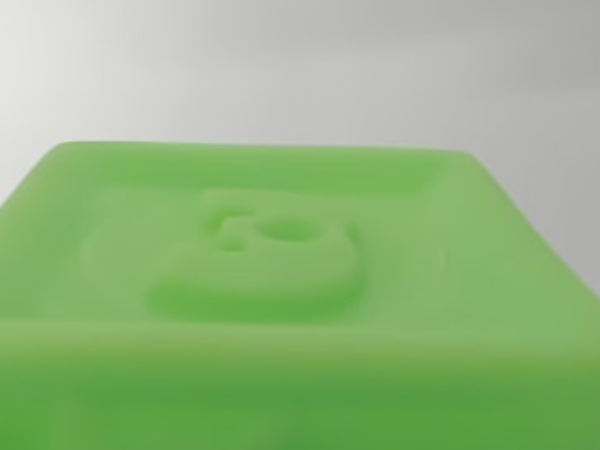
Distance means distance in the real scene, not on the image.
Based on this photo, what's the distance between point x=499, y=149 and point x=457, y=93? 0.023 meters
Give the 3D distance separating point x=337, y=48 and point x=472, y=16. 0.042 meters
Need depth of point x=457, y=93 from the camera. 0.271 meters
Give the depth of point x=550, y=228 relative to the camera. 0.286 meters
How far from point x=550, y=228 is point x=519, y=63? 0.056 meters
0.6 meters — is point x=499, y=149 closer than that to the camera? Yes
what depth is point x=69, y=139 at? 0.273 meters
